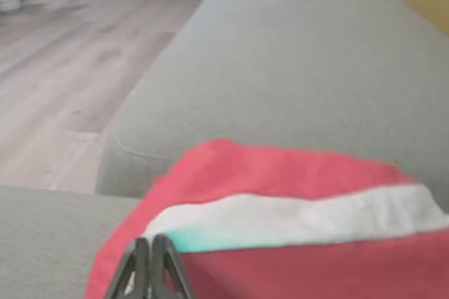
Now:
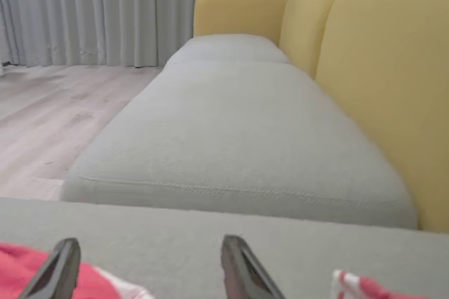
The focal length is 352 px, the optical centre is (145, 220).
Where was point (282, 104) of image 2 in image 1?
[386, 35]
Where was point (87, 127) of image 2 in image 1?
[116, 67]
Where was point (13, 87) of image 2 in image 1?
[32, 21]
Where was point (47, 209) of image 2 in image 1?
[96, 219]
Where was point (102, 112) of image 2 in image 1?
[132, 48]
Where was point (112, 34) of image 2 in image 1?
out of view
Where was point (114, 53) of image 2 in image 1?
out of view
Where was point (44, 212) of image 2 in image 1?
[92, 224]
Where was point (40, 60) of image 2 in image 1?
out of view
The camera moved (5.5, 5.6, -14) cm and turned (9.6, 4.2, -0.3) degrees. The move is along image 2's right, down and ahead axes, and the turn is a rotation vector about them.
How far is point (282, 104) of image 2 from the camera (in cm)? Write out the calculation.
In image 1: (386, 35)
Lens distortion: too large to triangulate
Depth by eye ≈ 80.0 cm
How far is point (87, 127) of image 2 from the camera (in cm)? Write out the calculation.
In image 1: (116, 67)
Lens distortion: small
Without the rotation = (116, 67) rotated by (-9.6, -4.2, 0.3) degrees = (93, 132)
Parallax in x = 93 - 87 = 6 px, too small to triangulate
Depth by eye ≈ 182.4 cm
